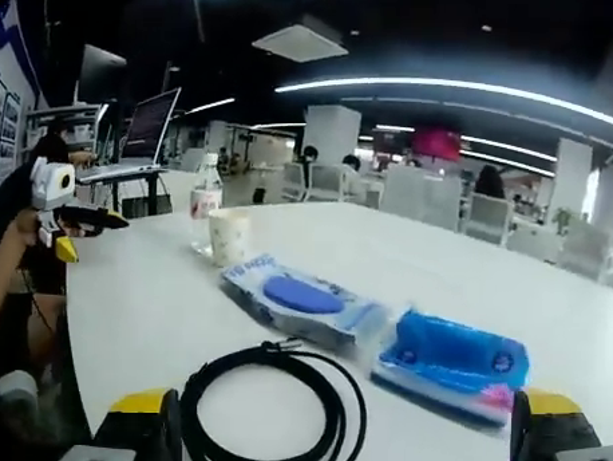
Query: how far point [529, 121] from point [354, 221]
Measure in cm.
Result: 535.4 cm
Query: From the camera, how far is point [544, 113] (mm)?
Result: 3311 mm
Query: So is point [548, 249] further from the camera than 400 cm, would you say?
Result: no
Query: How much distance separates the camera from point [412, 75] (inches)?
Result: 144.9 in
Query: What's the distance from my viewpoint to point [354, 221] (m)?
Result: 0.937 m
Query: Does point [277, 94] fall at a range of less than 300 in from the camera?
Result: yes
